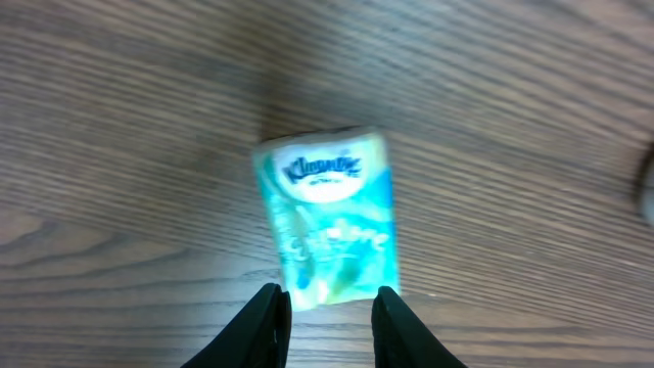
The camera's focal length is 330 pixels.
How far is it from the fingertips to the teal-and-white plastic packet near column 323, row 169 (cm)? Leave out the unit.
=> 5.1
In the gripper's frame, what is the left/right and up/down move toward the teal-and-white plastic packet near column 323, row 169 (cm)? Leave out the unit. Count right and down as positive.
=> -0.1, -2.2
